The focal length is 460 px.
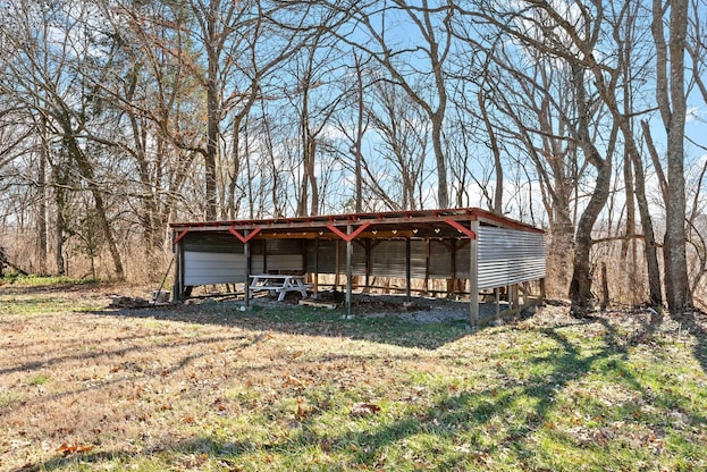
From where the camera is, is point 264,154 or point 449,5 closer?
point 449,5

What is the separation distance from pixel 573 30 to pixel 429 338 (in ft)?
24.6

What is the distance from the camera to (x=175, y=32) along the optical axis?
48.9 feet

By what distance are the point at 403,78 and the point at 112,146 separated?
11075 millimetres

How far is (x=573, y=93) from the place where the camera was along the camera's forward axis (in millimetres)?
15818

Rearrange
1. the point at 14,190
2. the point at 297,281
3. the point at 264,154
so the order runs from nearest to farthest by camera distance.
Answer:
the point at 297,281
the point at 14,190
the point at 264,154

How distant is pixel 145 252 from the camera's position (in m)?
17.2

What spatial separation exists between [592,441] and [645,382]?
6.54 ft

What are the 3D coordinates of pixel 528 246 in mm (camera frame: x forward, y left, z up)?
(11213, -4309, -266)

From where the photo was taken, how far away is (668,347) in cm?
660

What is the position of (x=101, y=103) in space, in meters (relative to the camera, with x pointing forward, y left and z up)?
(17.47, 9.66, 5.07)

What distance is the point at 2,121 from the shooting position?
56.9 feet

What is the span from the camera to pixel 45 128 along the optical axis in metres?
17.2

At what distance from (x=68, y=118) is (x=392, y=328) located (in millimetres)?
15260

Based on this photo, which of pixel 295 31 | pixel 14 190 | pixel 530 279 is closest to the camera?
pixel 295 31

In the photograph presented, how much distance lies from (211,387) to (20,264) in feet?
70.5

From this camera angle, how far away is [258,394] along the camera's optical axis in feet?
14.4

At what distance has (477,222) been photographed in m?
8.15

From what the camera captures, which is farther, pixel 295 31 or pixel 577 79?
pixel 577 79

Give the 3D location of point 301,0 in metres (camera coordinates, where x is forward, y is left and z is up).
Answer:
(7.30, 0.84, 3.78)

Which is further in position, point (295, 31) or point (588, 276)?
point (588, 276)

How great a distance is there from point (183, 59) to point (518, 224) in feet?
38.9

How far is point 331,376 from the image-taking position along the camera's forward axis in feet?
16.2
